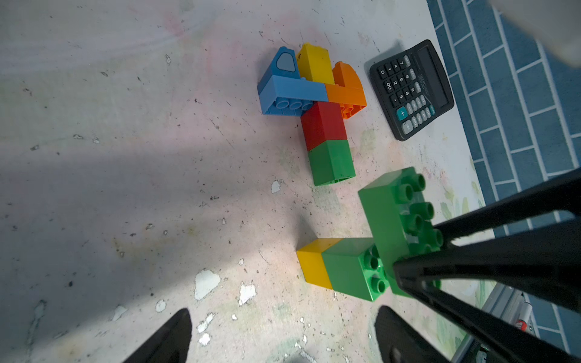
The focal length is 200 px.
[INFO] closer_to_gripper the long green brick @ (329, 156) vs the yellow brick @ (313, 61): the long green brick
[INFO] end effector approach offset of the calculator @ (410, 82): 30.8 cm
[INFO] L/R offset from the gripper to the calculator @ (410, 82): 20.6 cm right
